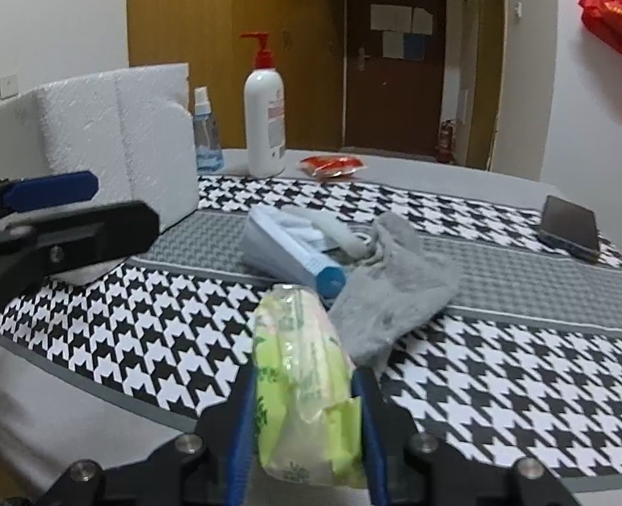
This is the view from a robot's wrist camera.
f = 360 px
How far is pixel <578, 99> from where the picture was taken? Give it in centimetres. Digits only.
96.3

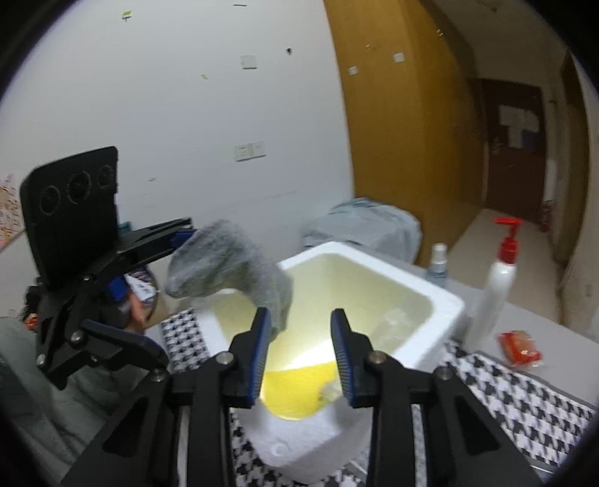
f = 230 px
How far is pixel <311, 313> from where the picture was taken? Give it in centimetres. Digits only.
27.5

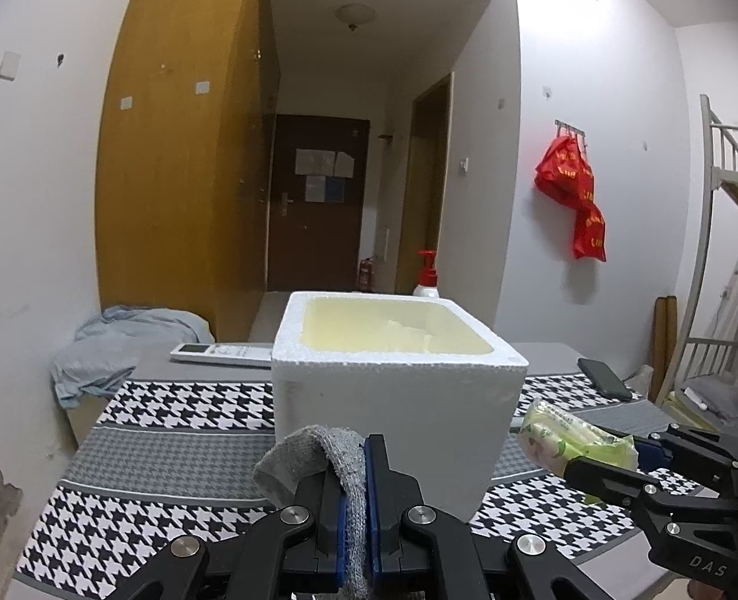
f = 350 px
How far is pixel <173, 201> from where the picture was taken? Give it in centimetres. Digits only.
128.0

